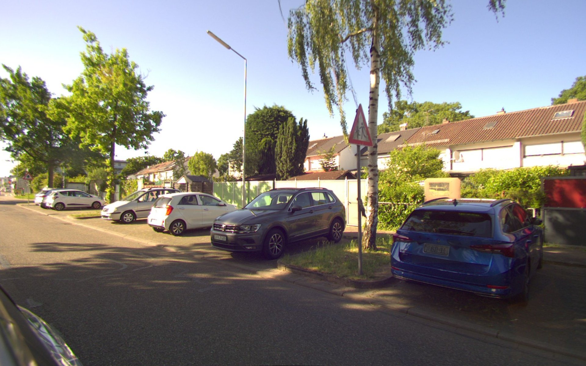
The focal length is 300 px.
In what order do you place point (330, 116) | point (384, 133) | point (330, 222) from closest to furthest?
point (330, 116)
point (330, 222)
point (384, 133)

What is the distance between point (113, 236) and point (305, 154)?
30.7 feet

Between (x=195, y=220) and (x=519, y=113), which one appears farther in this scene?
(x=519, y=113)

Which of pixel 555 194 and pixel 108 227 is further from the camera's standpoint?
pixel 108 227

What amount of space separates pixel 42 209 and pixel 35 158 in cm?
1068

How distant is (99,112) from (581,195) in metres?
20.4

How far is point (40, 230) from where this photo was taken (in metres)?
11.5

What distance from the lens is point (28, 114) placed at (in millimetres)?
28251

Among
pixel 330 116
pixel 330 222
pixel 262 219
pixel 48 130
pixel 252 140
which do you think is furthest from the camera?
pixel 48 130

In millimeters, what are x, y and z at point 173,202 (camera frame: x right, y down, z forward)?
(-4043, 720, 10709)

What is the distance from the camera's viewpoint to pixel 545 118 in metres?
22.9

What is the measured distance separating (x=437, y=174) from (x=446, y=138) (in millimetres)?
17071

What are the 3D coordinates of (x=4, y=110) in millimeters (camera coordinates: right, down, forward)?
(-29259, -7126, 31383)

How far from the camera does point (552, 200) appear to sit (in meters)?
8.15

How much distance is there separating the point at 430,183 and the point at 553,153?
1643cm

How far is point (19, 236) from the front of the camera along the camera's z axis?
388 inches

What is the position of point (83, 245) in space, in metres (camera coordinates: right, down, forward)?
(-5.64, 1.70, 8.39)

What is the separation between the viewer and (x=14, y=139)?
98.6ft

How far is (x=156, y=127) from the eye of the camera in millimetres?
18944

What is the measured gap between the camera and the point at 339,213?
360 inches

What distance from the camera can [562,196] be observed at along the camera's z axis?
8.04 m

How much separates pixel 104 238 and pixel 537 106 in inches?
1251
